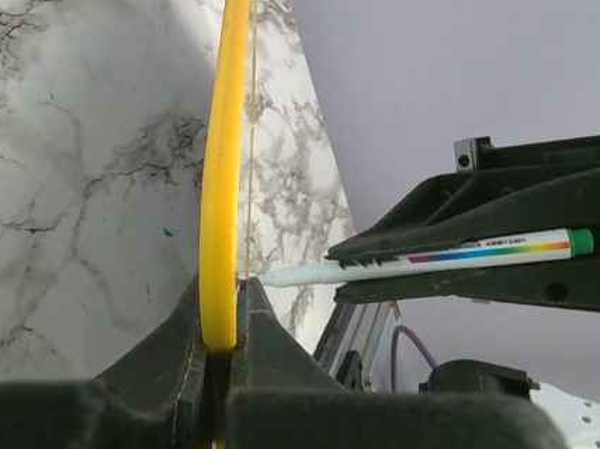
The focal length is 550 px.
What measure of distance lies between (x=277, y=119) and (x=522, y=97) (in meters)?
0.295

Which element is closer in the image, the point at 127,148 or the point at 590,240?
the point at 590,240

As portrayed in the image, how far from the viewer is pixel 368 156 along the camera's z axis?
686 millimetres

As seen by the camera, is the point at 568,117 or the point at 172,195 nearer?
the point at 172,195

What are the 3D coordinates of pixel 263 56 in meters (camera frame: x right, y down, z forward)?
(-0.033, -0.151, 0.493)

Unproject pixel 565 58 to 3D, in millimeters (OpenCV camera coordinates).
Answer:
(278, -175, 599)

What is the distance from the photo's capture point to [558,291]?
8.49 inches

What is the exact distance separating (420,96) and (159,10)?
38.6 centimetres

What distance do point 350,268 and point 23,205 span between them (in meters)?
0.130

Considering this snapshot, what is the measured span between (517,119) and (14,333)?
581mm

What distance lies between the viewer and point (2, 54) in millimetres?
208

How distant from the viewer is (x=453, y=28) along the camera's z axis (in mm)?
615

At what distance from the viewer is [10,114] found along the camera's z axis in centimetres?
20.7

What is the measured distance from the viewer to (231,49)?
10.8 cm

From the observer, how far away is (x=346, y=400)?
0.107 ft

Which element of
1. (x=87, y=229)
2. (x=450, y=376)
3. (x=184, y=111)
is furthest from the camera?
(x=450, y=376)

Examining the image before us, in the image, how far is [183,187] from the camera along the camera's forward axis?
31.9 cm

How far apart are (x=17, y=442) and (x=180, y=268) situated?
0.276 metres

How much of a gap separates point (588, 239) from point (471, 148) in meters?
0.074

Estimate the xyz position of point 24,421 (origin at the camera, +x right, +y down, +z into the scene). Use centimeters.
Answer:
(-1.6, 1.1, 3.0)

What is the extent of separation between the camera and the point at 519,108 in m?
0.627

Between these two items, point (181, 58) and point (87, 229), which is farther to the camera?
point (181, 58)

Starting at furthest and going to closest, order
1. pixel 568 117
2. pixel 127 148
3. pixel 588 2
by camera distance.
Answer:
1. pixel 568 117
2. pixel 588 2
3. pixel 127 148
